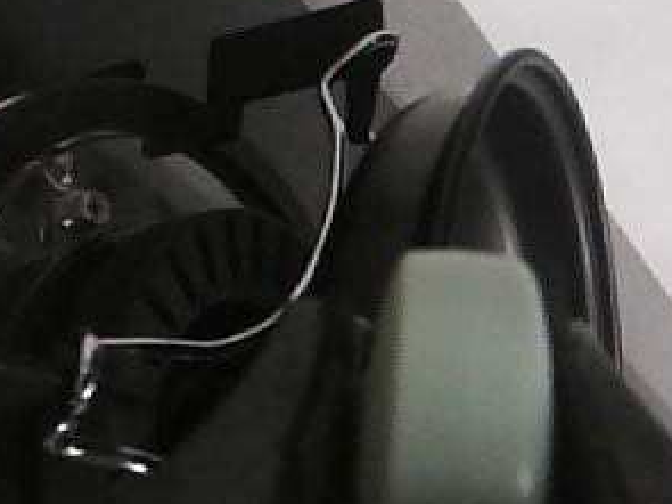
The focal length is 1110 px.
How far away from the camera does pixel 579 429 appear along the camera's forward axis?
3.82 inches

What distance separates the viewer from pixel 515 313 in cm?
10.5

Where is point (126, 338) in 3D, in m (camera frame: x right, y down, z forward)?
(-0.039, 0.016, 0.216)

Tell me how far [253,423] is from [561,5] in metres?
0.46

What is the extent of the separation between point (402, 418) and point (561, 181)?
19.3 cm

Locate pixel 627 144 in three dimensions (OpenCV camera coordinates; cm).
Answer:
(16.9, -6.1, 63.4)

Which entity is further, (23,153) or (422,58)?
(422,58)

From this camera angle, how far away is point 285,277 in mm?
275

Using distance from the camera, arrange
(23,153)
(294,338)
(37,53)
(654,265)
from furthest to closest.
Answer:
(654,265), (37,53), (23,153), (294,338)

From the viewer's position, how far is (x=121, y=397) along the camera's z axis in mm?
218

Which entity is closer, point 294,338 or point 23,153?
point 294,338

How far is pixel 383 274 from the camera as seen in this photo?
18.2 centimetres

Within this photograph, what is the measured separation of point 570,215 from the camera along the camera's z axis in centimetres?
28.8

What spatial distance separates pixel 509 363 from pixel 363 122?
0.16m

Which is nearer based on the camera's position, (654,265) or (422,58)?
(422,58)

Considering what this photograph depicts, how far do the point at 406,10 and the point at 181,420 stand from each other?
11.43 inches

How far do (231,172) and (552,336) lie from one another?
192 millimetres

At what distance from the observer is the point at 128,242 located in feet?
0.79

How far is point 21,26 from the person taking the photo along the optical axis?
266mm

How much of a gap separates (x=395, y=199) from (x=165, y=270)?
61 millimetres

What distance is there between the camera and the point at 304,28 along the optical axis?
0.27 m

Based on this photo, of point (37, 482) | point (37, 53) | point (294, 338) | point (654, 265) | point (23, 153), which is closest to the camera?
point (294, 338)

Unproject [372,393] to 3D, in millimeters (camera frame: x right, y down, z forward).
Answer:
(3, 13, 102)
